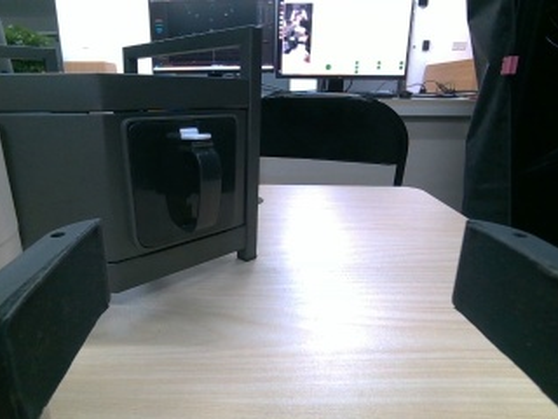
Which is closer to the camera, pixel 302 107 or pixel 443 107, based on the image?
pixel 302 107

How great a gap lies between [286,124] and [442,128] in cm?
88.3

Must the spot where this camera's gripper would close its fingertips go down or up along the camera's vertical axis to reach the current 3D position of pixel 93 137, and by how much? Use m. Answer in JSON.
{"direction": "up", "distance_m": 0.043}

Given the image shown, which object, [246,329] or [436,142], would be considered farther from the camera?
[436,142]

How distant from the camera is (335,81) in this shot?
1895 millimetres

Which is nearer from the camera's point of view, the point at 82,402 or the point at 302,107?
the point at 82,402

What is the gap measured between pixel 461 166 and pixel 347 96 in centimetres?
92.7

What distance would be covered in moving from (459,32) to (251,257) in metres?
4.021

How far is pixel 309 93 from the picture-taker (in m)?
1.007

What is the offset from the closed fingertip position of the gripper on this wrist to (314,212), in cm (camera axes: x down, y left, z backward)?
(-0.4, -4.1, -32.4)

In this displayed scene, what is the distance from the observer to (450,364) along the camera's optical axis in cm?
18.8

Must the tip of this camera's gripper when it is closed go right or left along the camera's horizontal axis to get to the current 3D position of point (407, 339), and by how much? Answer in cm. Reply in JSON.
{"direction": "right", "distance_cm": 6.8}

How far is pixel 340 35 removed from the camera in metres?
1.761

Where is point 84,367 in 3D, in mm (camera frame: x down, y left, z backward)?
(72, 89, -166)

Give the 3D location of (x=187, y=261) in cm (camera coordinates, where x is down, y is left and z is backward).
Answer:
(3.2, 5.8, -23.4)

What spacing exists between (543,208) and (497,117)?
1.081 ft

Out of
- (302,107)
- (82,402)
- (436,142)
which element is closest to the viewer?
(82,402)

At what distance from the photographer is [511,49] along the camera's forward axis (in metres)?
1.220

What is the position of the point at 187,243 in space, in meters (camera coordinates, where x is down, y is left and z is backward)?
(0.021, 0.058, -0.234)

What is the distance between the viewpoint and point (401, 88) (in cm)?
183.3

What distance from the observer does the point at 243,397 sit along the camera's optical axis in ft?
0.517

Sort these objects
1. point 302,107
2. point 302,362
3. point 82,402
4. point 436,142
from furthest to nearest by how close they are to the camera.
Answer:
1. point 436,142
2. point 302,107
3. point 302,362
4. point 82,402

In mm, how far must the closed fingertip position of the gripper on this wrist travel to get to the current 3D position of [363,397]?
96

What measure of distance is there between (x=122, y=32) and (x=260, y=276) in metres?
3.847

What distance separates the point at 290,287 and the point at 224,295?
1.78 inches

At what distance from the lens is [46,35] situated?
3441 millimetres

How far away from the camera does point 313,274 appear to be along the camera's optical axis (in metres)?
0.276
